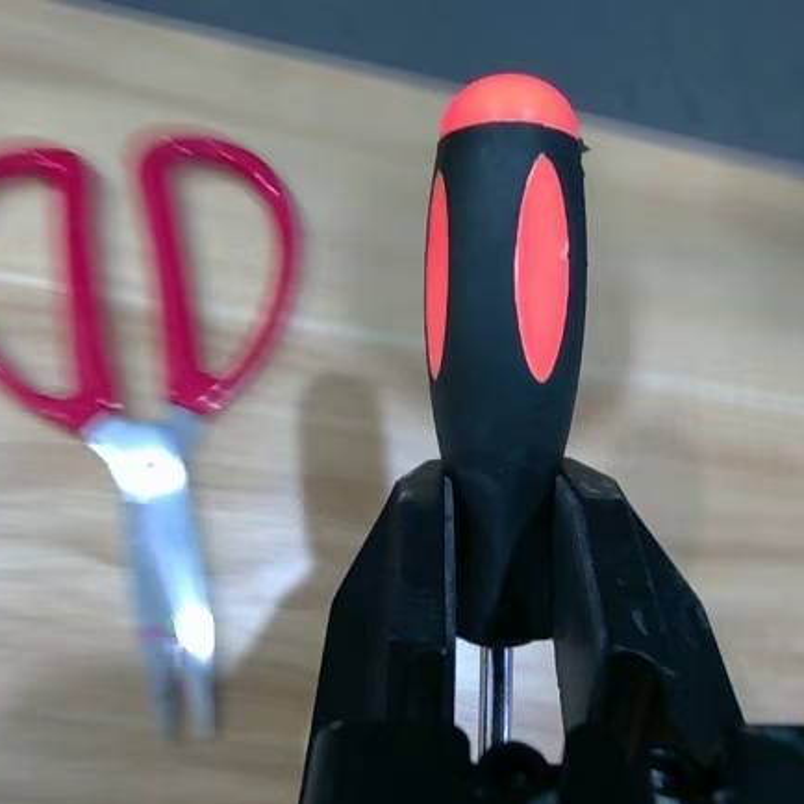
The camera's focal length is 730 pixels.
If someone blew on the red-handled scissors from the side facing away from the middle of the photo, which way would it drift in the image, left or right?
right
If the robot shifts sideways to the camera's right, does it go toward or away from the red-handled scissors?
away from
